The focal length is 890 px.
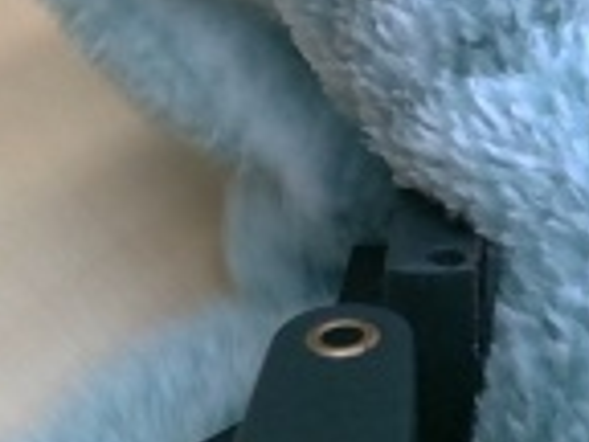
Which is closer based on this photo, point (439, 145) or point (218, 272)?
point (439, 145)

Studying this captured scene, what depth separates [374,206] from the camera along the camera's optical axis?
101mm

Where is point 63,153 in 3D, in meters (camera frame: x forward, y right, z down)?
(0.148, -0.035, -0.011)

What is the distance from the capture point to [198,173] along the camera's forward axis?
14.6 cm

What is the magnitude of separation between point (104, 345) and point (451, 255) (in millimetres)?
65

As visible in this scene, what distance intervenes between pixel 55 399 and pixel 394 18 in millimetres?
69

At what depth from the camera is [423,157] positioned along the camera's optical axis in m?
0.08

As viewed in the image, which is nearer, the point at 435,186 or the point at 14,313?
the point at 435,186

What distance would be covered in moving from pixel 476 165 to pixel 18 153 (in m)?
0.09

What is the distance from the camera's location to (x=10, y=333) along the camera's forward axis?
0.13 metres

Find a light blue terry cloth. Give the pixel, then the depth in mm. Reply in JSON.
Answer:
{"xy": [505, 51], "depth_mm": 79}

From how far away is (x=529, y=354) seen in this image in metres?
0.07

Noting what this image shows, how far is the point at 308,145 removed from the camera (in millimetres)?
102

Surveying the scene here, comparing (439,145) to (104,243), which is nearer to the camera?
(439,145)

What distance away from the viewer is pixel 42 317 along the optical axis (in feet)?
0.44

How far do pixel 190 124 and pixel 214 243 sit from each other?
36 millimetres

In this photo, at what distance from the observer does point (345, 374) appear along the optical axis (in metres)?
0.07

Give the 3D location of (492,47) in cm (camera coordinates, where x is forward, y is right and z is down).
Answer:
(7.9, 1.8, -1.6)
